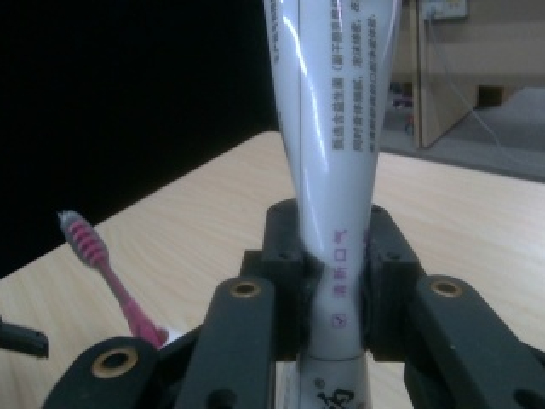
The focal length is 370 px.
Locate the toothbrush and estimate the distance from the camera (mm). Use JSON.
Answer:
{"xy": [104, 263], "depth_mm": 183}

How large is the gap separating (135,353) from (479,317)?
0.056 metres

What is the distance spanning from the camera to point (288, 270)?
76mm

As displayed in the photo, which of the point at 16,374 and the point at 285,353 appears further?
the point at 16,374

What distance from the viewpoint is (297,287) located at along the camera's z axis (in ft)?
0.250

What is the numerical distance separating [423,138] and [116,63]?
158.1 cm

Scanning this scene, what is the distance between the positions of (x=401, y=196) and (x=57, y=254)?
46.4 cm

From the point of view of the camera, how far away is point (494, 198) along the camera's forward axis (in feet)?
1.283

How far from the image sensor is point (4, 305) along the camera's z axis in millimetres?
452

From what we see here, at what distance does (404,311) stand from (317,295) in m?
0.019

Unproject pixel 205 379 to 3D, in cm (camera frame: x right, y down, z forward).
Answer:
(-0.9, 2.3, 4.9)

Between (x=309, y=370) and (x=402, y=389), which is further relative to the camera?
(x=402, y=389)

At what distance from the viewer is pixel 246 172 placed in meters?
0.587

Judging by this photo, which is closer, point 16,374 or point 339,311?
point 339,311

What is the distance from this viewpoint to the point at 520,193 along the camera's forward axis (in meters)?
0.387

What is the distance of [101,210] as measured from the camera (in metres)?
0.666

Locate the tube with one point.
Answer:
(329, 128)

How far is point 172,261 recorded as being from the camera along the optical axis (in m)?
0.441

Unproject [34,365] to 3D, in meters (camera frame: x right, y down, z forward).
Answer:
(-0.225, 0.153, 0.360)
